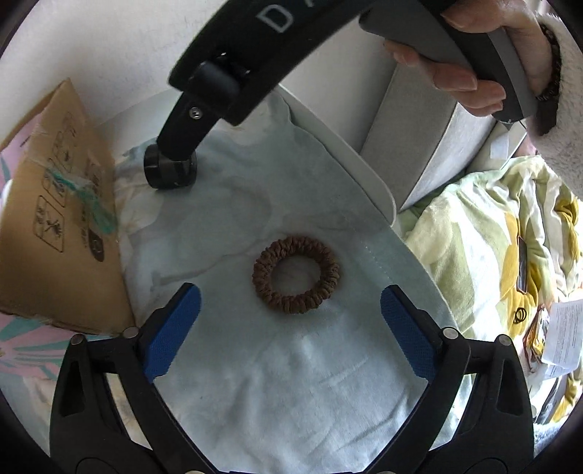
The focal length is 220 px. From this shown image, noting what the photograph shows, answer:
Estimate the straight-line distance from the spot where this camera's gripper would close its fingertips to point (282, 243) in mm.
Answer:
49

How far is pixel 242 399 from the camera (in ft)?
0.402

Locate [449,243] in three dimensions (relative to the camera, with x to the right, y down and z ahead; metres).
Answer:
(0.277, 0.026, 0.320)

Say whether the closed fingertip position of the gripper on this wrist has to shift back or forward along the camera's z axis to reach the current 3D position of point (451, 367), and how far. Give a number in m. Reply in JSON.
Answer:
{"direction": "back", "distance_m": 0.082}

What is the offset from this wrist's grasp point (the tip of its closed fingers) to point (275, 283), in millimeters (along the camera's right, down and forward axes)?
(-12, 7, 36)

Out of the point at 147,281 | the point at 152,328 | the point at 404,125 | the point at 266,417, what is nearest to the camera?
the point at 152,328

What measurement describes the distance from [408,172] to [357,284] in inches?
10.86

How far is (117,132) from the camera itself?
0.215 m

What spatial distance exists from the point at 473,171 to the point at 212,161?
2.129 feet

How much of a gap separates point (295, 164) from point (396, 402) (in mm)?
226

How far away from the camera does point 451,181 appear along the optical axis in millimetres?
456

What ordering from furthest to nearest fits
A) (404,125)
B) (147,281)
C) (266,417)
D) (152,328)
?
(404,125) → (147,281) → (266,417) → (152,328)

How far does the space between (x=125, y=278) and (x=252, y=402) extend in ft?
0.473

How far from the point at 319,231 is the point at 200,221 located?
0.104 m

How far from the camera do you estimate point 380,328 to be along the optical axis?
153mm

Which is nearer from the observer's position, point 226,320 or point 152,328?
point 152,328

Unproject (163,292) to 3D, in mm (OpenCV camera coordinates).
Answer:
(-104, 52, 155)

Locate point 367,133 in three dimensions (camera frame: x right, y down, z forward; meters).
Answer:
(0.146, -0.183, 0.387)

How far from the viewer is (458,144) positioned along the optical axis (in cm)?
30.9

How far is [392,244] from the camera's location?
18.2 cm

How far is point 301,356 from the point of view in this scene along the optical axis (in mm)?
142

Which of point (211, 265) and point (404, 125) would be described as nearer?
point (211, 265)

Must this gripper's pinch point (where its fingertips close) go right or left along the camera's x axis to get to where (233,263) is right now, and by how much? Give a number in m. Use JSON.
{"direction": "left", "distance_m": 0.046}

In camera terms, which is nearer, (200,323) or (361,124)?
(200,323)

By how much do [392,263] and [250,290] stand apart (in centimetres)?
11.9

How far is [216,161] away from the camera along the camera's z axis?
21.2 centimetres

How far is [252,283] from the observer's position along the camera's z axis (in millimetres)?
165
